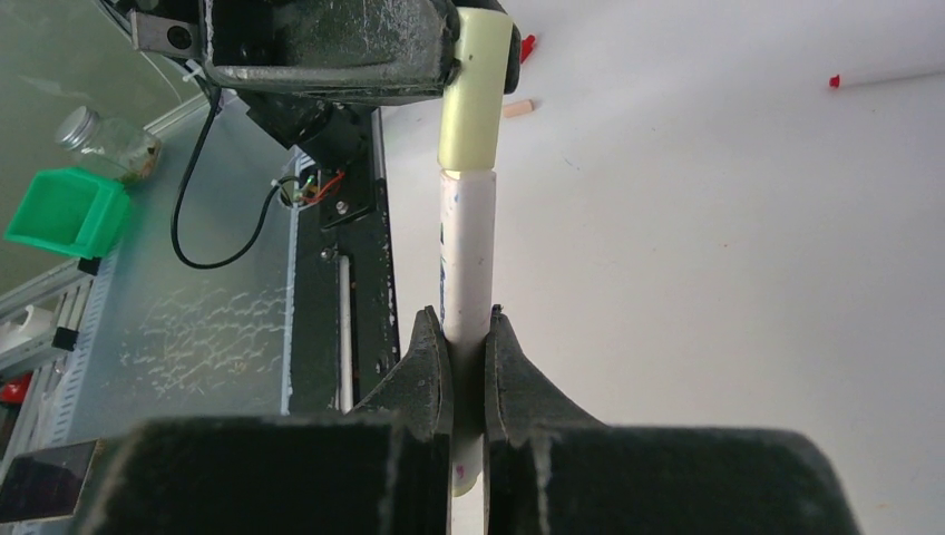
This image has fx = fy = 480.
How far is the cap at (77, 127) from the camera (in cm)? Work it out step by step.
Real size ≈ 6.9 cm
Endpoints: (60, 144), (94, 111)
Size in the image = sqrt((94 - 60)^2 + (144 - 111)^2) = 47 px
Depth = focal length * real size / size in the image = 480 * 6.9 / 47 = 70.5 cm
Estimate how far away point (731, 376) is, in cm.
31.2
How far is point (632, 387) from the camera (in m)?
0.335
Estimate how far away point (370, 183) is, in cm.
53.1
